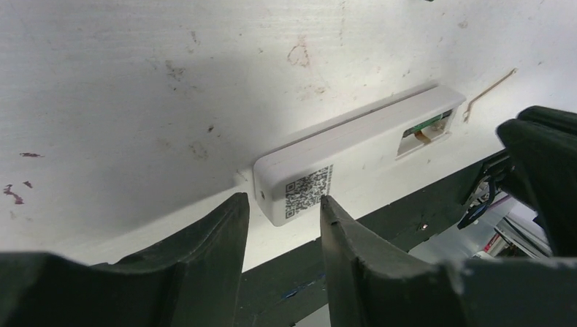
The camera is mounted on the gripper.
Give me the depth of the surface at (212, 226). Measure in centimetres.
10.1 cm
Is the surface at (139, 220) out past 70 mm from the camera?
yep
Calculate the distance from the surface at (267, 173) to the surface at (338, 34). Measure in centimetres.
7.1 cm
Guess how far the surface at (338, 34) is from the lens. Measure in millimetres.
142 mm
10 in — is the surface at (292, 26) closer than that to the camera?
yep
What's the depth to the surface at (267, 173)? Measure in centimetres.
14.8 cm
